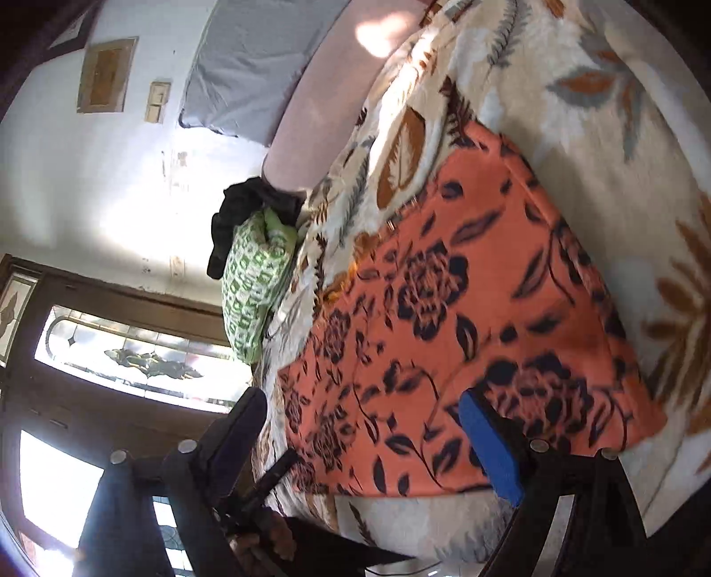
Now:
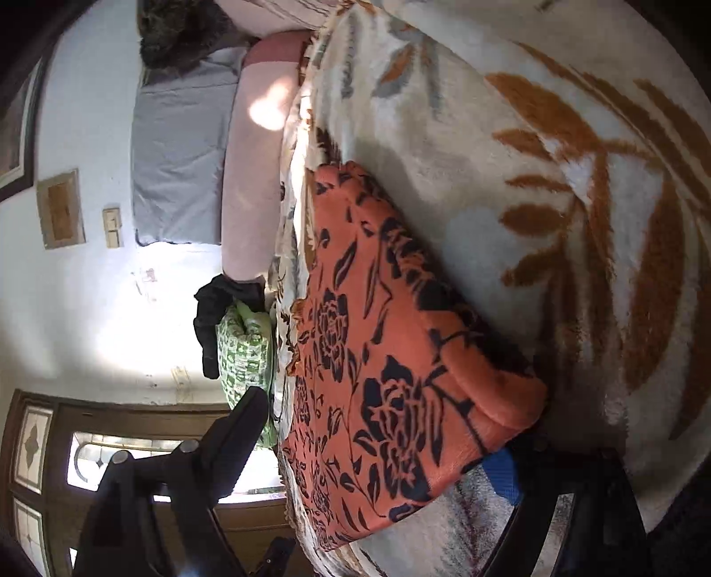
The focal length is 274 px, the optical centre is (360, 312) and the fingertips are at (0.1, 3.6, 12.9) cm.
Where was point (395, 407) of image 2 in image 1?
[521, 392]
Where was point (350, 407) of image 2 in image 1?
[454, 375]
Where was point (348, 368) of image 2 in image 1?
[456, 334]
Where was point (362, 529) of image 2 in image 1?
[394, 492]
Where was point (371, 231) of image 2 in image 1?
[539, 219]
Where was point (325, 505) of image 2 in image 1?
[333, 452]
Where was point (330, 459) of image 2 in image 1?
[382, 414]
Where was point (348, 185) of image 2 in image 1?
[513, 160]
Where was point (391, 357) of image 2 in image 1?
[552, 352]
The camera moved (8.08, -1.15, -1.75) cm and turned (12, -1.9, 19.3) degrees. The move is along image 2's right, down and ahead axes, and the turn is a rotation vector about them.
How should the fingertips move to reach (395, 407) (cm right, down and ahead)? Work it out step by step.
Match in image 1: (521, 392)
Lens distortion: too large to triangulate
Depth ≈ 11.5 cm
Right of the camera ≈ 1.5 cm
Down from the camera ≈ 4.2 cm
Offset = (right, down, depth) − fingertips = (1.5, 4.2, 11.5) − (0.1, 3.6, 12.9) = (1.4, 0.6, -1.4) cm
Would the fingertips close on that exact spot? yes
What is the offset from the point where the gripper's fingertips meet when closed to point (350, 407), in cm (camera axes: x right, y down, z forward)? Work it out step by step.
Match in image 1: (454, 375)
Lens distortion: small
Corrected for the turn = (454, 375) rotated by (-12, 1.9, -19.3) degrees = (497, 399)
Shift in x = 497 − 350 = 147 px
Pixels from centre = 497 − 360 = 137 px
Depth = (focal length × move right − pixels from centre × move ahead) ÷ shift = (274 × 8.08 − 137 × (-1.75)) ÷ 147 = (2213.92 − (-239.75)) ÷ 147 = 2453.67 ÷ 147 = 16.7 cm
Right of the camera ≈ -0.6 cm
Down from the camera ≈ 6.0 cm
Offset = (right, down, depth) − fingertips = (-0.6, 6.0, 16.7) − (0.1, 3.6, 12.9) = (-0.7, 2.4, 3.8) cm
Would the fingertips close on that exact spot? no
